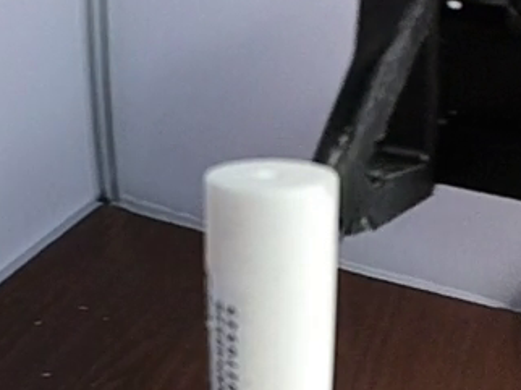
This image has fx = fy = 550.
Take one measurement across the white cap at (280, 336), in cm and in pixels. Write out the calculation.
Real size ≈ 1.5 cm
Opposite edges: (209, 336), (334, 336)
Size in the image = 334 - 209 = 125 px
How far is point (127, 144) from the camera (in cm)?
85.0
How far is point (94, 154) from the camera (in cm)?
85.2
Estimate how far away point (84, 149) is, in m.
0.825
